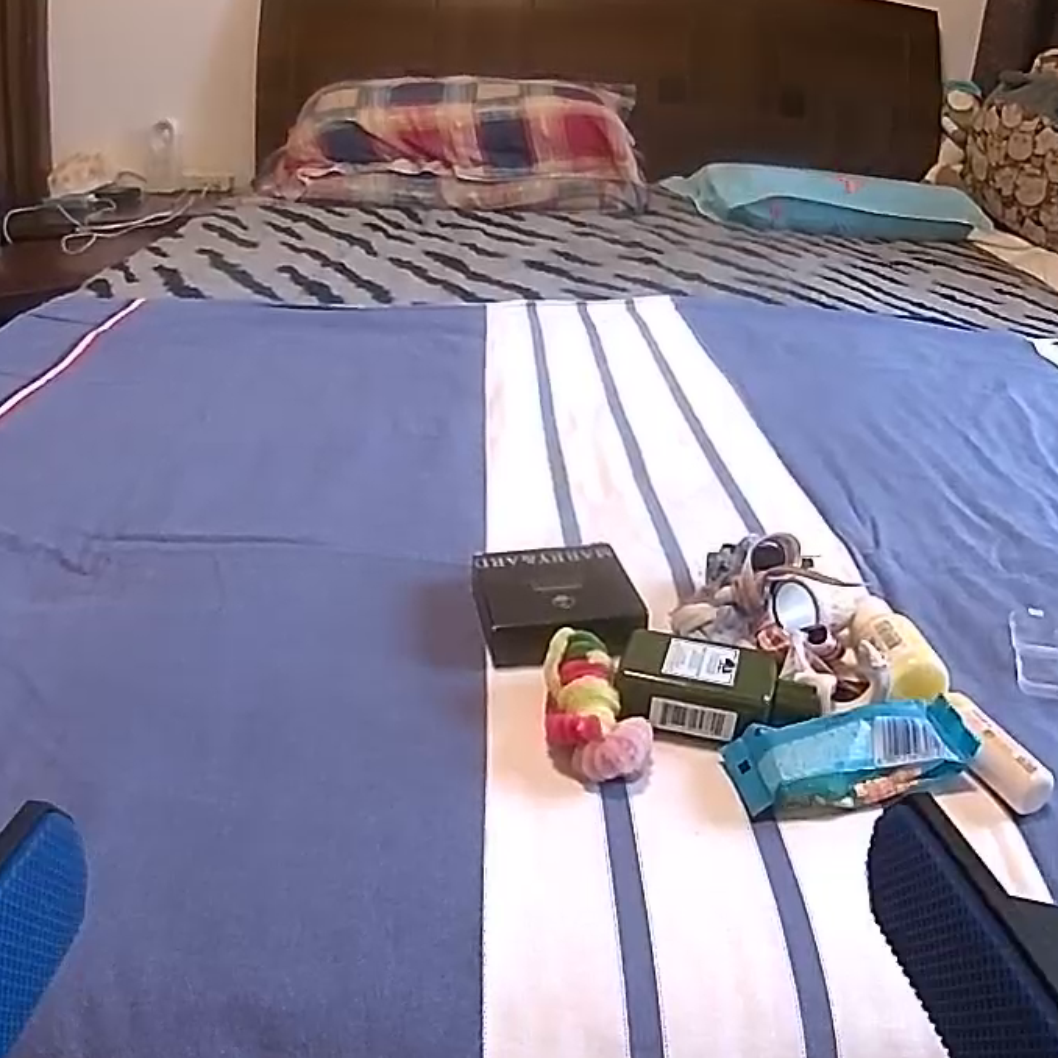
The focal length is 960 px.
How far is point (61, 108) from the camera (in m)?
1.929
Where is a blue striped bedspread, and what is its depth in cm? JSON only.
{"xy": [172, 548], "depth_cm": 50.5}
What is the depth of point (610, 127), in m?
1.540
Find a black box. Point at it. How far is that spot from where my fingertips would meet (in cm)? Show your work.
Where the fingertips would meet: at (483, 788), depth: about 13.1 cm
Black box: at (557, 598), depth: about 43.4 cm
Ahead = object depth - fingertip depth = 43.4 - 13.1 = 30.3 cm
Right of the fingertips: about 3.3 cm
Down from the fingertips: about -0.7 cm
Straight-line distance = sqrt(ahead^2 + right^2 + down^2) = sqrt(30.3^2 + 3.3^2 + (-0.7)^2) = 30.5 cm
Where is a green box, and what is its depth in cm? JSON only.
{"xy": [698, 684], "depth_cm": 36.9}
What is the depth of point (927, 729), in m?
0.335
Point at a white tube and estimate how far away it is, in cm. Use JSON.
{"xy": [1002, 754], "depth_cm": 32.3}
